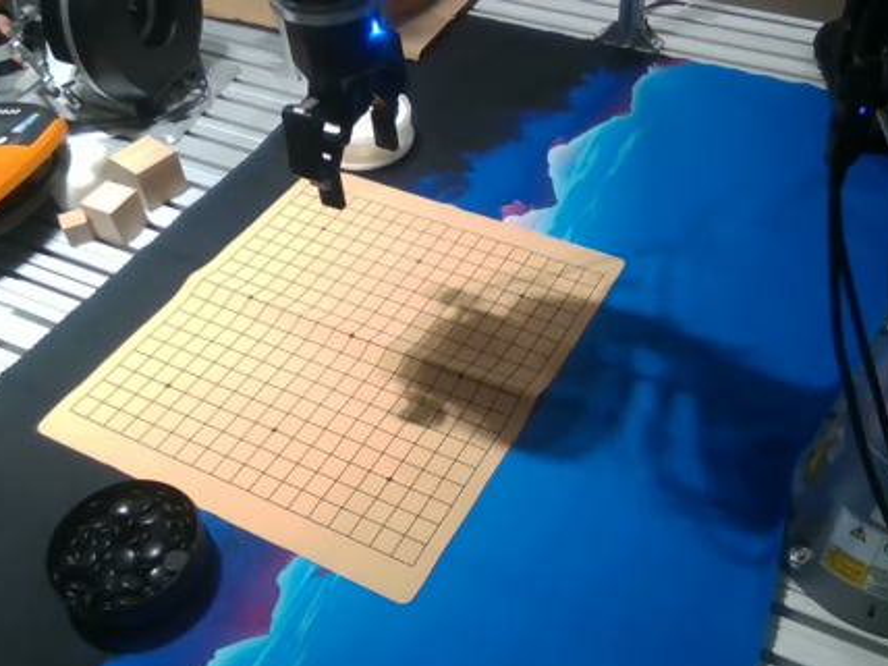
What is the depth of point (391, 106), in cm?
82.2
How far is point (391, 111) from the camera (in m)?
0.832
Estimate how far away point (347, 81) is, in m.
0.750
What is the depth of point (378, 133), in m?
0.854
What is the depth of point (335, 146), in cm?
76.1
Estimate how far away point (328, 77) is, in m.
0.724
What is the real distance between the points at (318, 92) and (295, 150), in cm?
4.8
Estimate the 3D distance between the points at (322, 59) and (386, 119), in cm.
12.9
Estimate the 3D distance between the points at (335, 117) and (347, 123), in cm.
1.1
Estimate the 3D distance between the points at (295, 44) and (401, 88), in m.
0.131
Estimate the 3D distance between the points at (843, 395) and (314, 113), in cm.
45.4
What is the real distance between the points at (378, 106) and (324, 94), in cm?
10.4
